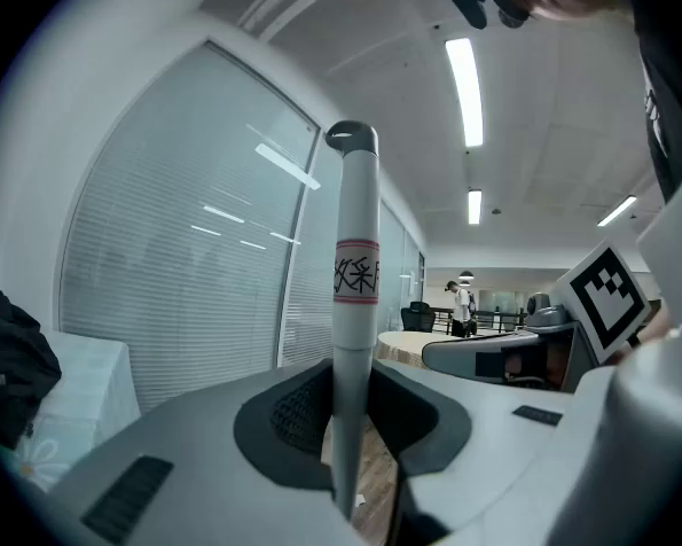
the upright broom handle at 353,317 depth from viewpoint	7.7 cm
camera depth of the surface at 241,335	81.3 cm
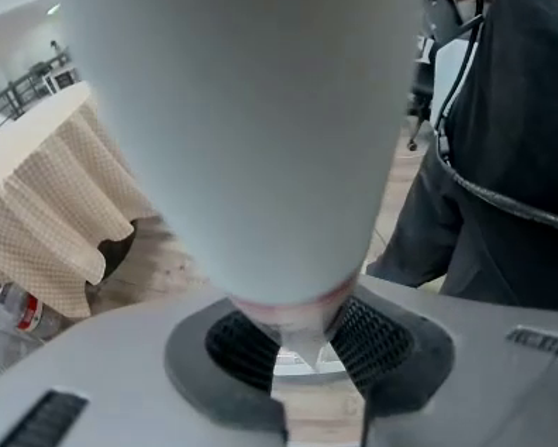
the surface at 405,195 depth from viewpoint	104.6 cm
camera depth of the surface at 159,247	108.1 cm
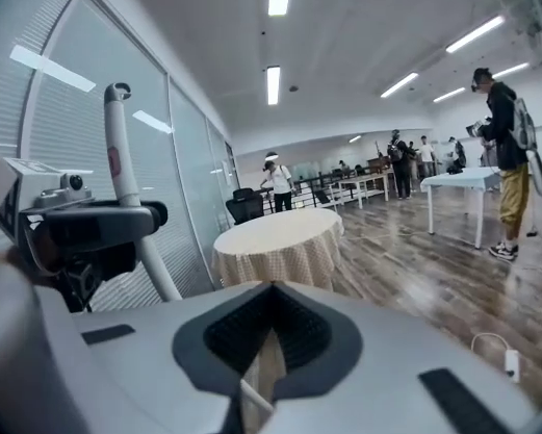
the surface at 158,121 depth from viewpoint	91.7 cm
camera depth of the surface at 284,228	111.0 cm
